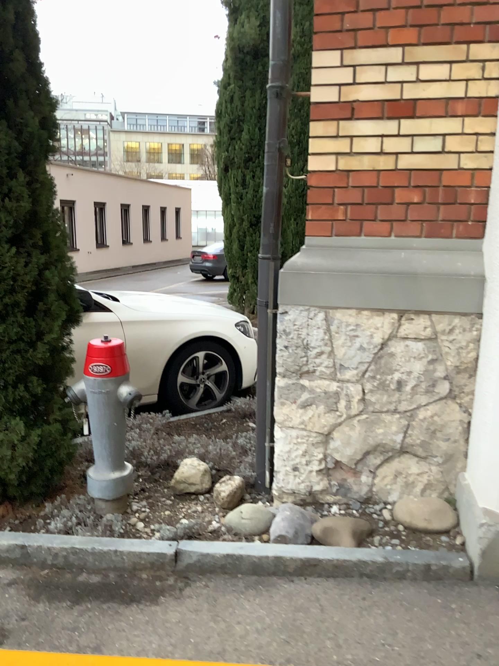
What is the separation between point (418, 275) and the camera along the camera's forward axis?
237 centimetres

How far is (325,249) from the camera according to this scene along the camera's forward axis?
2477mm

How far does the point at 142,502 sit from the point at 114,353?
2.82 ft

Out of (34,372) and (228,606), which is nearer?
(228,606)

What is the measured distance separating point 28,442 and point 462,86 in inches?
98.8

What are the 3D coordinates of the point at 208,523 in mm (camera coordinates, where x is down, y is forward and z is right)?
(944, 2643, -194)

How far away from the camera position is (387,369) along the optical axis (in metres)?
2.46

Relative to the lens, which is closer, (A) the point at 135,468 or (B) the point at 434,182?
(B) the point at 434,182

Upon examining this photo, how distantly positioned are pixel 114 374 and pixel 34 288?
59cm

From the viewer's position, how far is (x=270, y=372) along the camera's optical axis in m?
2.81

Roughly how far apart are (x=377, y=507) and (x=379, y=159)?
1.58 meters

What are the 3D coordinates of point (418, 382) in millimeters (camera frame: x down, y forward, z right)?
(252, 2451, 755)

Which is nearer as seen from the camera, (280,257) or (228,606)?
(228,606)

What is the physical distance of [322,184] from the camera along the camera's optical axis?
2.45 metres

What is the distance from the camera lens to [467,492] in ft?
7.57

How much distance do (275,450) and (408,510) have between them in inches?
25.3

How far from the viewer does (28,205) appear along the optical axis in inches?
101

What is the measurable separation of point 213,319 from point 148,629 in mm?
2892

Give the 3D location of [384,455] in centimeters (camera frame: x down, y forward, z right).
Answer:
(60, 254, 63)

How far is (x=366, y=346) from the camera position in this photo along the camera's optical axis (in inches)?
96.6

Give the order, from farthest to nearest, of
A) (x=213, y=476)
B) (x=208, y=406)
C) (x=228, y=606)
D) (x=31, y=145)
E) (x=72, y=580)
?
(x=208, y=406) → (x=213, y=476) → (x=31, y=145) → (x=72, y=580) → (x=228, y=606)

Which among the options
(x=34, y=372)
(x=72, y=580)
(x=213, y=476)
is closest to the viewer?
(x=72, y=580)

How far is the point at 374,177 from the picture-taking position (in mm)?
2412
